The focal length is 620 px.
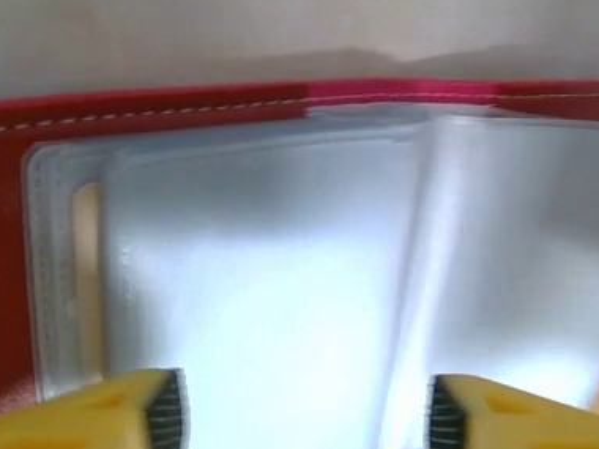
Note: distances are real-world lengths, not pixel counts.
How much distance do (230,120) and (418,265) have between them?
0.169 ft

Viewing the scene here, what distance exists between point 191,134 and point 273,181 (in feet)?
0.050

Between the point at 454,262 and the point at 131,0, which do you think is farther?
the point at 454,262

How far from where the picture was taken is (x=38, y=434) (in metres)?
0.072

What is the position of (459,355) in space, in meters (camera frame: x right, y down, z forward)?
(0.037, 0.030, 0.145)

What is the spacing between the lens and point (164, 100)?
0.093 m

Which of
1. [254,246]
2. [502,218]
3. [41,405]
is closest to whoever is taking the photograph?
[41,405]

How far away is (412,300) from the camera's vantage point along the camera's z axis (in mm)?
132

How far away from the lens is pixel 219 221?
0.097 meters

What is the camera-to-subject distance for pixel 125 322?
9.7 cm

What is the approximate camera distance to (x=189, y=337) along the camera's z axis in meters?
0.102

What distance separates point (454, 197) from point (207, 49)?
57 millimetres

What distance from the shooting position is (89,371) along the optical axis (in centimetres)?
10.1

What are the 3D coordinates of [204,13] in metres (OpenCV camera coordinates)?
(-0.015, -0.032, 0.093)

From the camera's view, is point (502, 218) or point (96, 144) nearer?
point (96, 144)

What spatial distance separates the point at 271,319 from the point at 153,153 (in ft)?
0.123

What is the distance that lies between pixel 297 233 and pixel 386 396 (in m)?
0.056

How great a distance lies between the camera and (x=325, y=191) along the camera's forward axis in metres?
0.104

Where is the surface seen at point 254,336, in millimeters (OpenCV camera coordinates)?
(-8, 19, 109)

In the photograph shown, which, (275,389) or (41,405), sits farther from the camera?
(275,389)

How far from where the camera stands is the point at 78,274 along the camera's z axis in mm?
92

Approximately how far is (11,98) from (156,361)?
1.81 inches

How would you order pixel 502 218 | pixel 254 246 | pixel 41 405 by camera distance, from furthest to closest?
pixel 502 218 → pixel 254 246 → pixel 41 405
